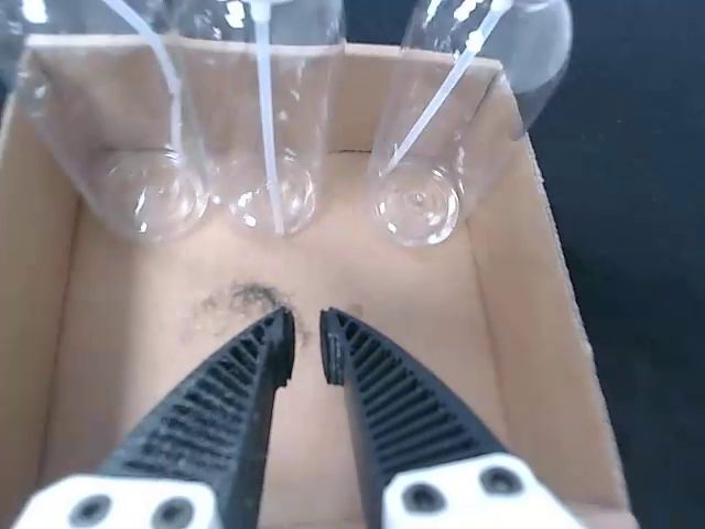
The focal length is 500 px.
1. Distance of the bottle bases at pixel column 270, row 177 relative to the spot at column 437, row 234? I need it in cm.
Approximately 6.7 centimeters.
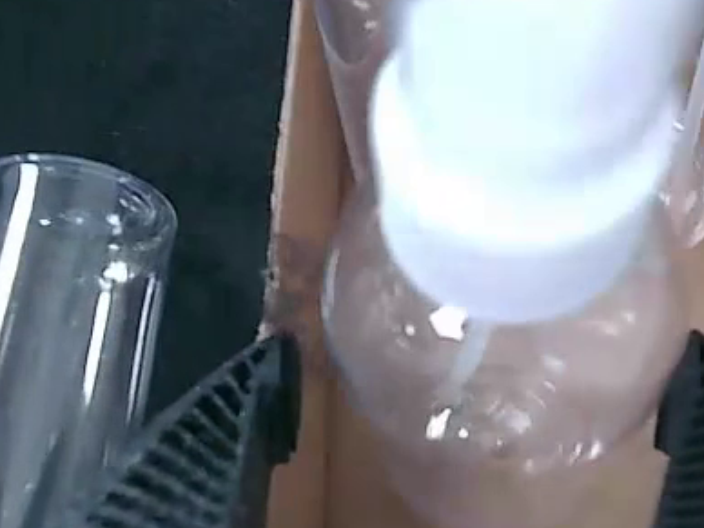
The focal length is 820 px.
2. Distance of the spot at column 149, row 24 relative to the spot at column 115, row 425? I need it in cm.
Approximately 9.7 centimeters.
